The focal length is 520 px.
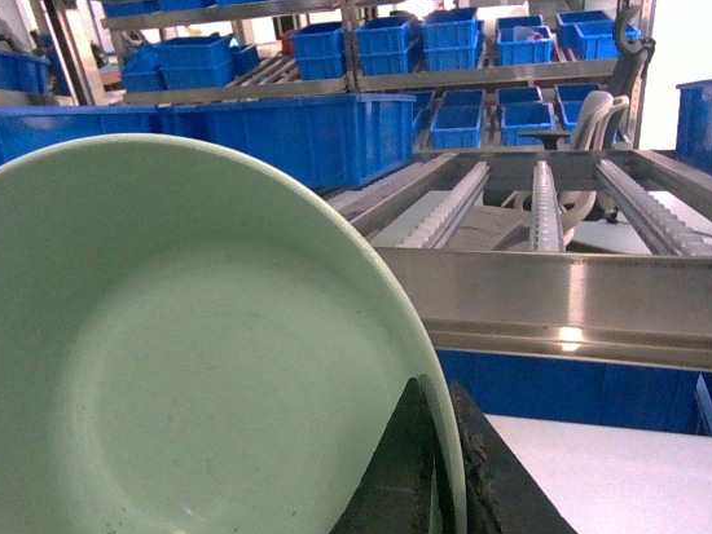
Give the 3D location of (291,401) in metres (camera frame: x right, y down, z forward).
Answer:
(-0.015, 0.032, 0.122)

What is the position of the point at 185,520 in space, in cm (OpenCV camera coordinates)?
(-4.2, 6.3, 13.0)

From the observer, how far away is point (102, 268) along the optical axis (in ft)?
0.407

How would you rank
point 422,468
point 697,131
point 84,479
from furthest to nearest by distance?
1. point 697,131
2. point 84,479
3. point 422,468

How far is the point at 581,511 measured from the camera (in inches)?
16.57

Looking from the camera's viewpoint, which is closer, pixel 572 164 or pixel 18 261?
pixel 18 261

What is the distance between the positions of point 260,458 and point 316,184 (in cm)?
92.6

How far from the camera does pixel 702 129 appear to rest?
0.937m

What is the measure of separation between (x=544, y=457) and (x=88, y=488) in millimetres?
442

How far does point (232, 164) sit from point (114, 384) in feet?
0.261

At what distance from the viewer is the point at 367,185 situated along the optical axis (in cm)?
104.2

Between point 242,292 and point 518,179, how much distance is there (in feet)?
3.984

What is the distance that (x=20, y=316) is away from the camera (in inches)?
4.89

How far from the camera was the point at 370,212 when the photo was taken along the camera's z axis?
0.755 m

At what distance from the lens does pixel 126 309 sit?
0.430ft

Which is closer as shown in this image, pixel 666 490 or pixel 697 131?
pixel 666 490

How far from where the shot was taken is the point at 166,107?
40.91 inches

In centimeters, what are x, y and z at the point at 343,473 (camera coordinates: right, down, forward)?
(-0.2, 4.4, 10.9)

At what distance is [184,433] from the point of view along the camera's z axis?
0.130 m

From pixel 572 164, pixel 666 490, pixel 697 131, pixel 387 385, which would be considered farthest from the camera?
pixel 572 164

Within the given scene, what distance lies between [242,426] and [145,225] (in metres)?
0.052

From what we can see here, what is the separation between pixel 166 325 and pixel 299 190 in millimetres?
69

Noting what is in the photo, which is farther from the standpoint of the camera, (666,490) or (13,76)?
(13,76)
